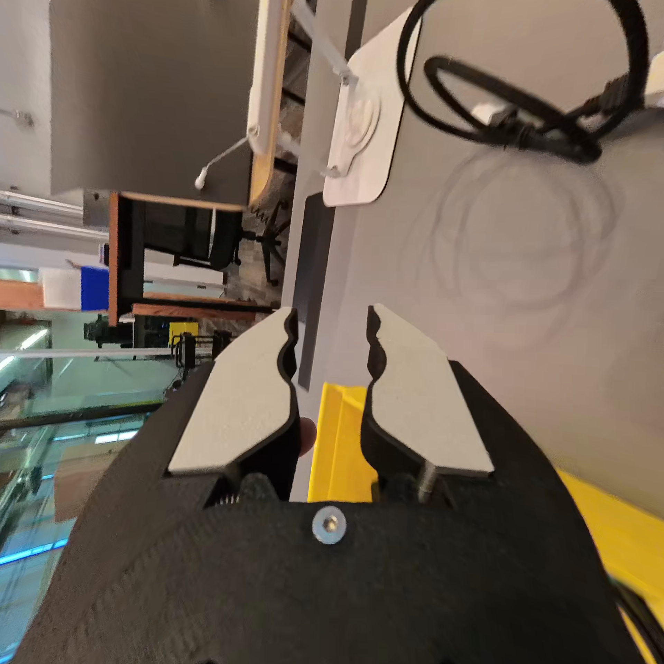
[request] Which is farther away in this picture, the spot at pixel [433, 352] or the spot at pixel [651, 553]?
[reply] the spot at pixel [651, 553]
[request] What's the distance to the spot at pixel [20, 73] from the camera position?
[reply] 288.5 cm
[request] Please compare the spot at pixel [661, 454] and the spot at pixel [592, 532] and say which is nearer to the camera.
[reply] the spot at pixel [592, 532]
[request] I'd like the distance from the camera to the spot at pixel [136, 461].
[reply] 6.3 cm
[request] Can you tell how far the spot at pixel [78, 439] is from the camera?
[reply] 399.7 cm
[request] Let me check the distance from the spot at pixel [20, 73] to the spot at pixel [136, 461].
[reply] 503.9 cm
